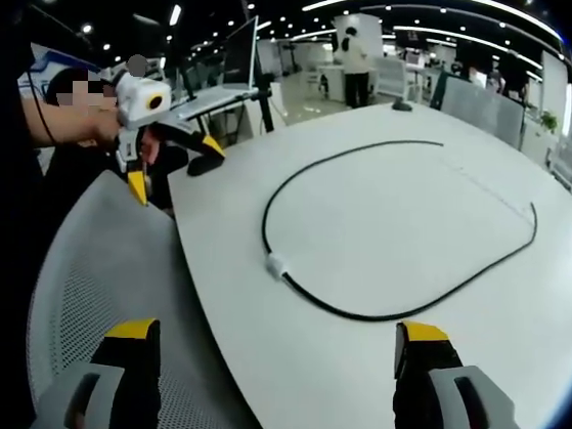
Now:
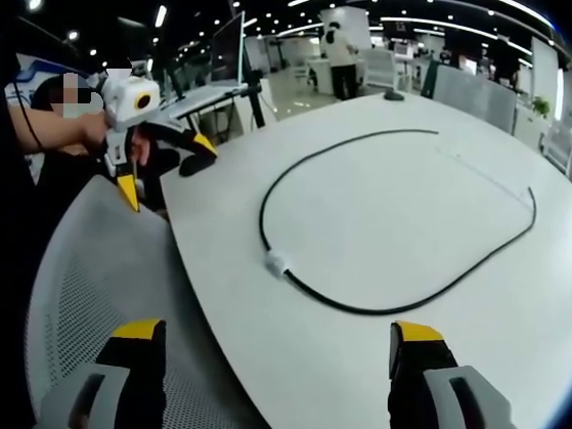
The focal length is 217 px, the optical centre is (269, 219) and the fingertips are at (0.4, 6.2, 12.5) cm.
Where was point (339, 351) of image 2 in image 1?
[334, 355]
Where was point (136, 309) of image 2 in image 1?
[138, 305]
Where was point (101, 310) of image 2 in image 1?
[104, 306]
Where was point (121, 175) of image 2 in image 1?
[131, 171]
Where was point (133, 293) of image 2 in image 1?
[136, 288]
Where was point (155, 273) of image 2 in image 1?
[158, 269]
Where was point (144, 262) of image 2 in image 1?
[149, 258]
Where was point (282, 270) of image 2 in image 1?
[280, 273]
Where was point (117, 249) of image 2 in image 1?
[122, 244]
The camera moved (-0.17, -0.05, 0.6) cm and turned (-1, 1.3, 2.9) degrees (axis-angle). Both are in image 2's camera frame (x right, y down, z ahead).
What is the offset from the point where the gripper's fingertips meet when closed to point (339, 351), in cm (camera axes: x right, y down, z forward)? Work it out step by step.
In image 1: (334, 355)
Lens distortion: too large to triangulate
Depth by eye ≈ 17.3 cm
Right of the camera ≈ 6.7 cm
Down from the camera ≈ 12.7 cm
From the fingertips = (right, down, depth) - fingertips = (6.7, 12.7, 17.3) - (0.4, 6.2, 12.5) = (6.3, 6.5, 4.8) cm
Would the fingertips close on that exact spot? no
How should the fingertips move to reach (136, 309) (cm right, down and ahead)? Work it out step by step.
In image 1: (138, 305)
Lens distortion: too large to triangulate
Depth by eye ≈ 20.4 cm
Right of the camera ≈ -15.6 cm
Down from the camera ≈ 10.6 cm
From the fingertips = (right, down, depth) - fingertips = (-15.6, 10.6, 20.4) - (0.4, 6.2, 12.5) = (-16.0, 4.4, 7.9) cm
Would the fingertips close on that exact spot? no
